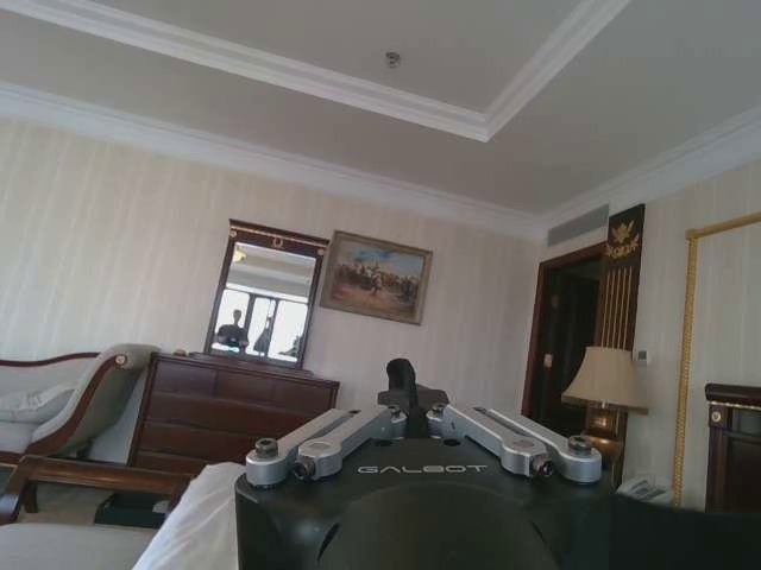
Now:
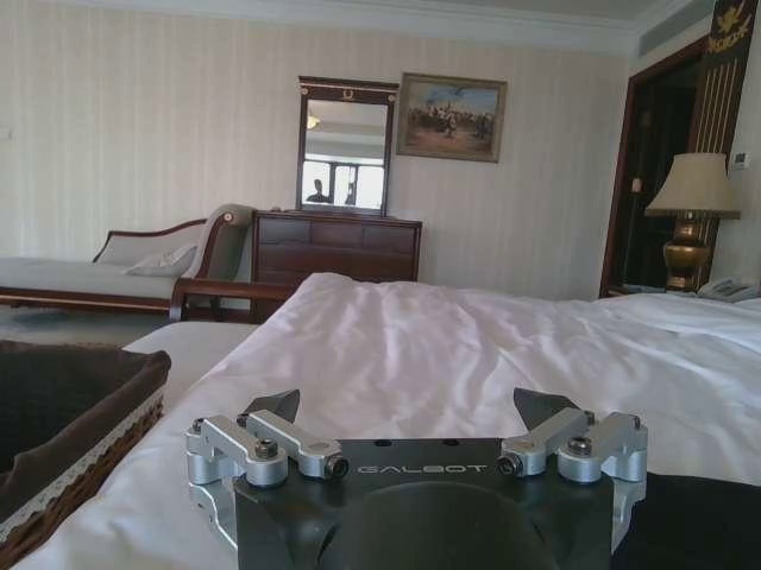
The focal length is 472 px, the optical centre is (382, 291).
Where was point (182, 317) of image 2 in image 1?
[16, 514]
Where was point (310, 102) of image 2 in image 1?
[238, 244]
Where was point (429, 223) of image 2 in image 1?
[347, 380]
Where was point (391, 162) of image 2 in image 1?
[314, 312]
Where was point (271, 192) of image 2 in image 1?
[179, 329]
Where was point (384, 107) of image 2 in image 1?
[313, 259]
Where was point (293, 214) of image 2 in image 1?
[198, 360]
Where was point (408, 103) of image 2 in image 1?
[337, 259]
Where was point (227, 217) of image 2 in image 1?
[119, 360]
